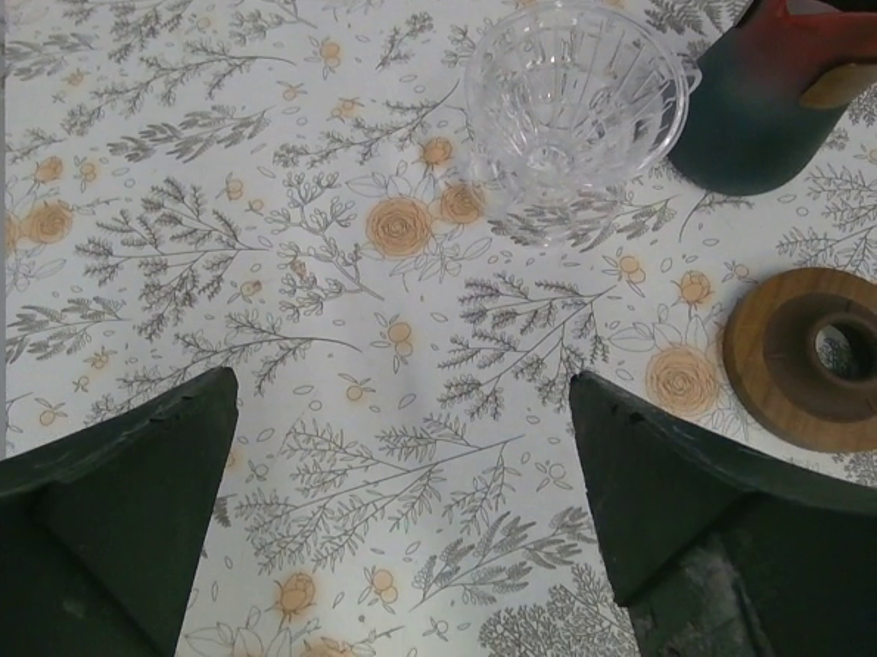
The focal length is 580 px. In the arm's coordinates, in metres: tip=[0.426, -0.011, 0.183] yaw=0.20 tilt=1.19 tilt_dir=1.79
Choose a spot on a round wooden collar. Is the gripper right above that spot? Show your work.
Round wooden collar: at (823, 410)
Going straight down, the gripper lands at: (421, 446)
Error right in the image ≈ 0.206 m
Error up in the image ≈ 0.016 m
Image right, in the arm's axes = (cos(yaw), sin(yaw)) = (cos(0.20), sin(0.20)) = (0.980, 0.199)
Image up, in the arm's axes = (-sin(yaw), cos(yaw)) = (-0.199, 0.980)
Move = error right · image right + error up · image up = 0.206 · (0.980, 0.199) + 0.016 · (-0.199, 0.980) = (0.199, 0.057) m
Goal = tip + move = (0.426, -0.011) + (0.199, 0.057) = (0.625, 0.046) m
Distance to move = √(0.199² + 0.057²) = 0.207 m
Lined up (within 0.02 m)? 0.207 ≥ 0.02, so no
